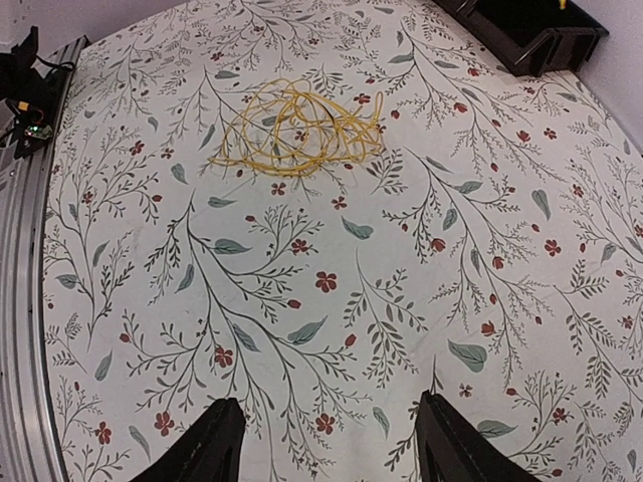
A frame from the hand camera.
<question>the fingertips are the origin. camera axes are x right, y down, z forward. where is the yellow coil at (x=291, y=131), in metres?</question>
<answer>-0.031, -0.157, 0.228</answer>
